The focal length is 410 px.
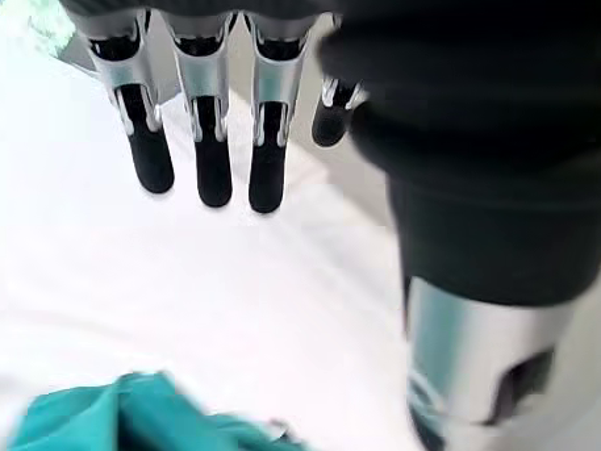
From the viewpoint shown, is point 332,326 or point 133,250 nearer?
point 133,250

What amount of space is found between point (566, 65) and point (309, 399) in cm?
49.0

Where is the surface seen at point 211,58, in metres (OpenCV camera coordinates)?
(-0.029, -0.054, 0.133)

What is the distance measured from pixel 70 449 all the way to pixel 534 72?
230 millimetres

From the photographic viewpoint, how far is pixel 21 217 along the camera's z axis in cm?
36.3

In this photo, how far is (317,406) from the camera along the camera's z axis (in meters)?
0.486

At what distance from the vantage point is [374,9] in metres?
0.054

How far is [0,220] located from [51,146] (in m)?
0.190

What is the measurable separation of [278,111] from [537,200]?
0.111 metres

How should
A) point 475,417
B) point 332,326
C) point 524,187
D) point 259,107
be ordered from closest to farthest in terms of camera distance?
point 524,187
point 475,417
point 259,107
point 332,326

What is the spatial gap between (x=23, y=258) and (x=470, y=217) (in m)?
0.369

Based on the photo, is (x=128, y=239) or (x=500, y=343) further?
(x=128, y=239)

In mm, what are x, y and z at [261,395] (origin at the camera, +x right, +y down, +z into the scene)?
(-42, 178, 428)

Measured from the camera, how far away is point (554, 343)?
0.070 m

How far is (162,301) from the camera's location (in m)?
0.419

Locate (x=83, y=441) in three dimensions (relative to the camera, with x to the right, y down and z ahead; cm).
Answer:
(-10.4, 10.3, 18.9)

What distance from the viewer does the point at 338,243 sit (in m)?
0.945

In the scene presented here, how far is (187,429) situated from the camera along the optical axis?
8.78 inches

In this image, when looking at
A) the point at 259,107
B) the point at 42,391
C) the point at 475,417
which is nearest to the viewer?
the point at 475,417

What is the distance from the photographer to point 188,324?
16.71 inches

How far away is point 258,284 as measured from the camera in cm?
59.7

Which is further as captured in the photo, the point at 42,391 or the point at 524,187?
the point at 42,391

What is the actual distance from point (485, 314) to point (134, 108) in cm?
12.5
